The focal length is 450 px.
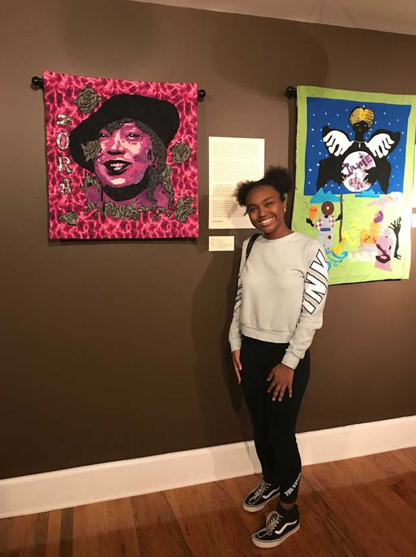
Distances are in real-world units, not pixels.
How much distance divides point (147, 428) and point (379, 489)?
118 cm

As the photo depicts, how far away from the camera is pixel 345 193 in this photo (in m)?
2.26

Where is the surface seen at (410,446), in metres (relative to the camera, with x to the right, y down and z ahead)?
(1.17, 0.97, 2.63)

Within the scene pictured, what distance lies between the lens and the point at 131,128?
6.34 ft

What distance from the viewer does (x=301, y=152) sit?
216cm

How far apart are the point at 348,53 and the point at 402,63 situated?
1.04 feet

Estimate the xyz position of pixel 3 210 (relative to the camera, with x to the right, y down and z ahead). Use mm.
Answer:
(-840, -281, 1866)

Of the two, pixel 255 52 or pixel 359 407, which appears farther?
pixel 359 407

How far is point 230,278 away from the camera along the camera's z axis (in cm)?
219

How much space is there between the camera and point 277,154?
2172 mm

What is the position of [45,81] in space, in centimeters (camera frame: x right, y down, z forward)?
(-64, -79, 181)

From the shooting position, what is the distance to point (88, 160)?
1902 mm

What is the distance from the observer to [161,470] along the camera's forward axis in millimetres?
2213

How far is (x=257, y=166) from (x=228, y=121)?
0.80ft

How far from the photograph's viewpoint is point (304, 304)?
1.77 metres

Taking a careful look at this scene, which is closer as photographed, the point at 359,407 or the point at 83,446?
the point at 83,446

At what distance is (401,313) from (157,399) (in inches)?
55.6

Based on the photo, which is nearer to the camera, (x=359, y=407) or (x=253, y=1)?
(x=253, y=1)

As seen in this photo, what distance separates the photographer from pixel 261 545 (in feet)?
6.07

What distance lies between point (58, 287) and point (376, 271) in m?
1.59

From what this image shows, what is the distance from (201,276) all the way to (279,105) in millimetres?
885
